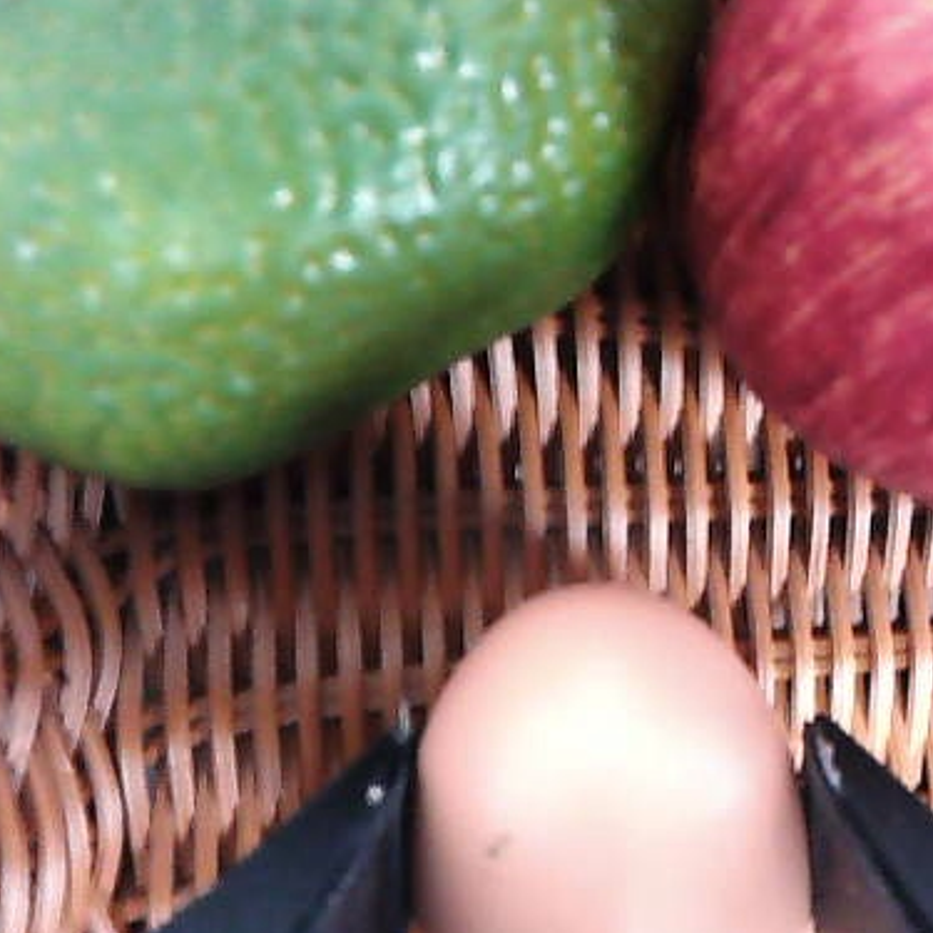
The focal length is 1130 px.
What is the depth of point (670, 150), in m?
0.117
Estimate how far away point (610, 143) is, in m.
0.102
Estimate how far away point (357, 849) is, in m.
0.096
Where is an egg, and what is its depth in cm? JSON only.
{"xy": [618, 931], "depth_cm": 9.6}
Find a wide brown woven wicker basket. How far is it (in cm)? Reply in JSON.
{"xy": [70, 687], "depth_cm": 13.2}
